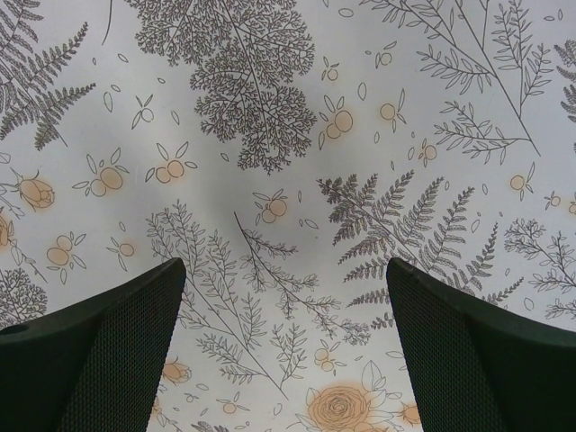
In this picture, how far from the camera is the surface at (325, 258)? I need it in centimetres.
Depth: 21.4 centimetres.
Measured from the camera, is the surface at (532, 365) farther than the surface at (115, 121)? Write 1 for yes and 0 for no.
0
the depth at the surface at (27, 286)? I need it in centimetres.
About 21.5 centimetres.
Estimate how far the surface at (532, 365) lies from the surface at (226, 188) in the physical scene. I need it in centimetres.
Approximately 16.5 centimetres.
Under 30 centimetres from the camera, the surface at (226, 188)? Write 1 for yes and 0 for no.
1
